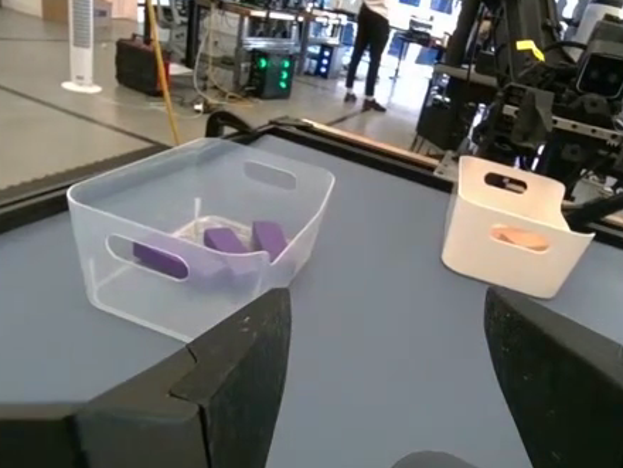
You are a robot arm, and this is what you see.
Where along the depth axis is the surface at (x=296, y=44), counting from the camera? 192.8 inches
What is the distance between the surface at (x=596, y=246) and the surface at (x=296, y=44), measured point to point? 187.6 inches
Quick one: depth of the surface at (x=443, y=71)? 45.3 inches
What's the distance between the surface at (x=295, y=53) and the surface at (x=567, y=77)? 185.6 inches
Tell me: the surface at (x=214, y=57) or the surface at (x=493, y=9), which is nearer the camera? the surface at (x=493, y=9)
